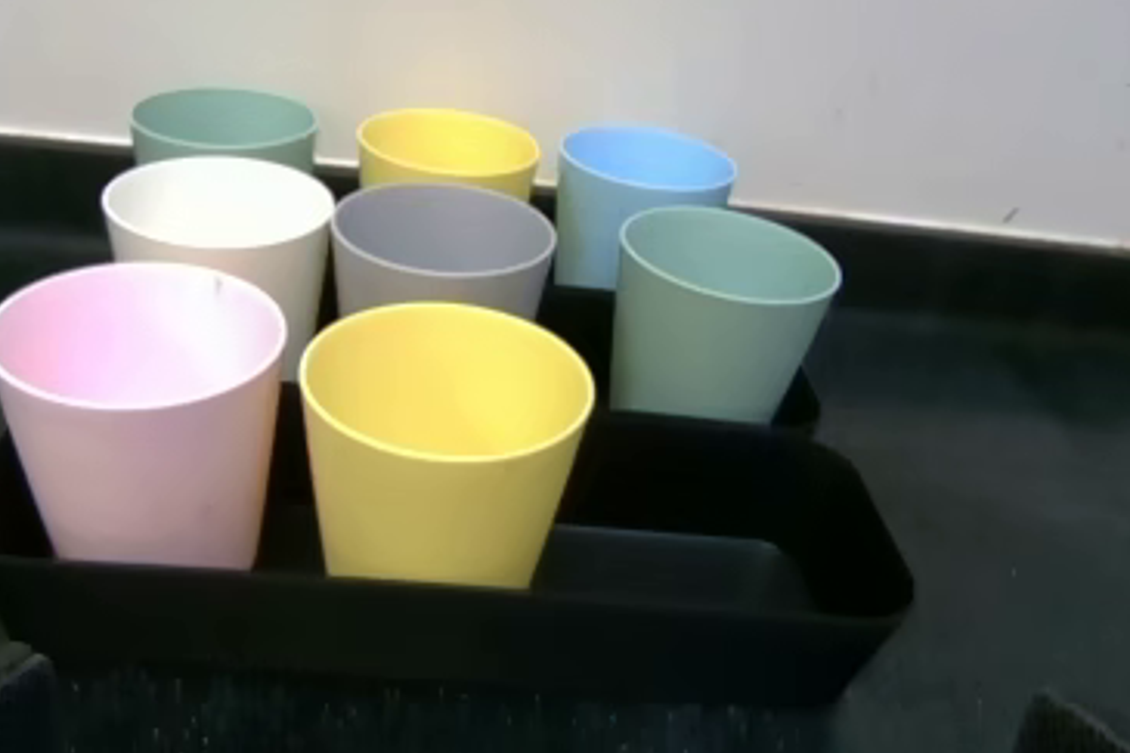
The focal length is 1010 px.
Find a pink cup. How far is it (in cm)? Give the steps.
Location: (128, 345)
Opposite edges: (121, 558), (138, 264)
Apparent span = sqrt((138 - 121)^2 + (558 - 264)^2) = 294 px
Physical span ≈ 8.2 cm
Depth = focal length * physical span / apparent span = 1010 * 8.2 / 294 = 28.2 cm
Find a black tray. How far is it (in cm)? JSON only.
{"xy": [639, 618], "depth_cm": 25.6}
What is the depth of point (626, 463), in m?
0.332
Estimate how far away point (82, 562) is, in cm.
25.1
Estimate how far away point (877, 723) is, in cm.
28.8
